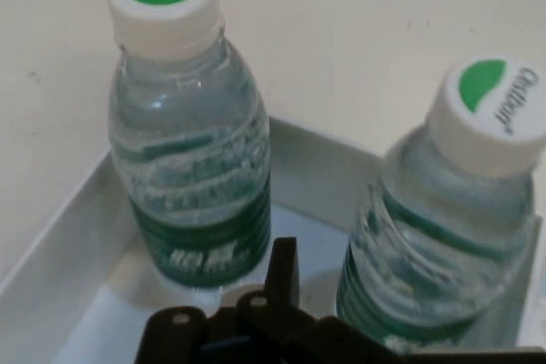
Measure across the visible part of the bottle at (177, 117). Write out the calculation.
Physical span ≈ 5.4 cm
Endpoints: (109, 118), (266, 117)
Span in the image = √((266 − 109)² + (118 − 117)²) = 157 px
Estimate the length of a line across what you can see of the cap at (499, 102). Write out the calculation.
Physical span ≈ 3.3 cm
Endpoints: (470, 173), (517, 59)
Span in the image = √((517 − 470)² + (173 − 59)²) = 123 px
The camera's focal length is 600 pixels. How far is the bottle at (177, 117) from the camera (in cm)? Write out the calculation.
Distance from the camera = focal length × physical span / span in the image = 600 × 5.4 / 157 = 20.6 cm
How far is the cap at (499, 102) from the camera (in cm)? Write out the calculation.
Distance from the camera = focal length × physical span / span in the image = 600 × 3.3 / 123 = 16.1 cm
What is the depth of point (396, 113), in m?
0.403
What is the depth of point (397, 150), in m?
0.197
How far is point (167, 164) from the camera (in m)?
0.203
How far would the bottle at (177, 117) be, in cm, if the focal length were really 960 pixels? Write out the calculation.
Distance from the camera = focal length × physical span / span in the image = 960 × 5.4 / 157 = 33.0 cm
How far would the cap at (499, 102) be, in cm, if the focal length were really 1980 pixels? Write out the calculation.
Distance from the camera = focal length × physical span / span in the image = 1980 × 3.3 / 123 = 53.1 cm
